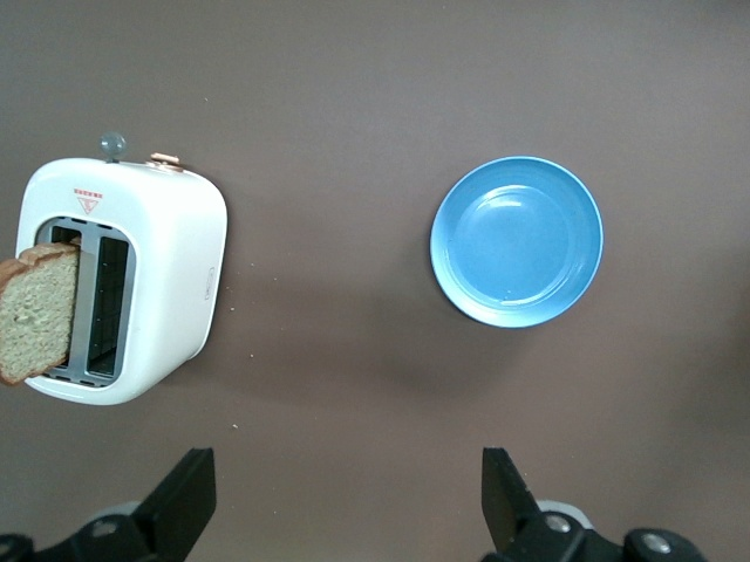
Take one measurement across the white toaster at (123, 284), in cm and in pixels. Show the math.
Physical size: about 21.4 cm
Opposite edges: (118, 162), (129, 399)
Apparent size = sqrt((129 - 118)^2 + (399 - 162)^2) = 237 px
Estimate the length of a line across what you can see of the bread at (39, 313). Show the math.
Physical size: about 11.1 cm
Opposite edges: (39, 244), (39, 374)
Apparent size = 374 - 244 = 130 px
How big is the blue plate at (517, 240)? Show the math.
Physical size: about 19.6 cm
Opposite edges: (431, 242), (602, 242)
Apparent size = 602 - 431 = 171 px
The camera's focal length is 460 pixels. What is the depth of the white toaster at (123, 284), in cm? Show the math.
Distance = focal length * physical size / apparent size = 460 * 21.4 / 237 = 41.5 cm
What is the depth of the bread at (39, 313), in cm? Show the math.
Distance = focal length * physical size / apparent size = 460 * 11.1 / 130 = 39.3 cm
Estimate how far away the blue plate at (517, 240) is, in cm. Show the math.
Distance = focal length * physical size / apparent size = 460 * 19.6 / 171 = 52.7 cm
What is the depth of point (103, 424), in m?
0.60
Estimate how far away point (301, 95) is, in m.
0.52
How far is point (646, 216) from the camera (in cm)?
54.0
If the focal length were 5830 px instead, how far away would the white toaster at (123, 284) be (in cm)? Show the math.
Distance = focal length * physical size / apparent size = 5830 * 21.4 / 237 = 526.4 cm
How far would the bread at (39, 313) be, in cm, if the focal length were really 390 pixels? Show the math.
Distance = focal length * physical size / apparent size = 390 * 11.1 / 130 = 33.3 cm
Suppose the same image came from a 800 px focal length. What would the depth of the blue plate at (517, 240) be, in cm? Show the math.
Distance = focal length * physical size / apparent size = 800 * 19.6 / 171 = 91.7 cm
